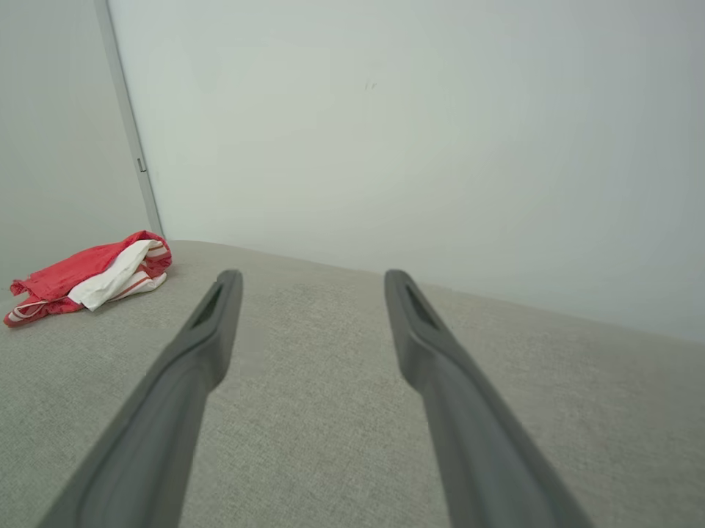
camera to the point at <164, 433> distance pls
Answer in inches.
2.4 inches
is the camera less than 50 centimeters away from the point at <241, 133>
no
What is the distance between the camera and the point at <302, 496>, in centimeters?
21.8 centimeters
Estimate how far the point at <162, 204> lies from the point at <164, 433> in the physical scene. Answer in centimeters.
104.3 centimeters
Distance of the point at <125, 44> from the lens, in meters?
0.786 meters
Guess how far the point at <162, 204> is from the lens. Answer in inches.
37.5 inches
